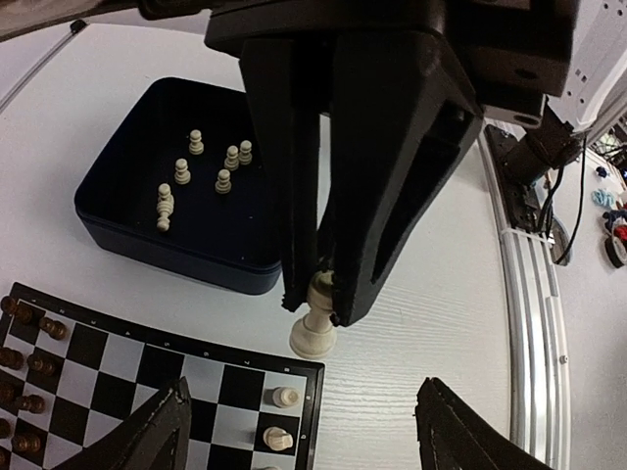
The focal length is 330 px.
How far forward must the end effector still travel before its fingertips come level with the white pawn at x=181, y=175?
24.3 cm in the pointing direction.
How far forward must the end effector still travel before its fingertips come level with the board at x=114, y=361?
8.7 cm in the pointing direction.
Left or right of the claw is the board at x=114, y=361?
That's left.
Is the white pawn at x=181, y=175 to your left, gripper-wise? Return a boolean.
true
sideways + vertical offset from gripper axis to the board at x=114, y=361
It's 14.6 cm left and 9.6 cm down.
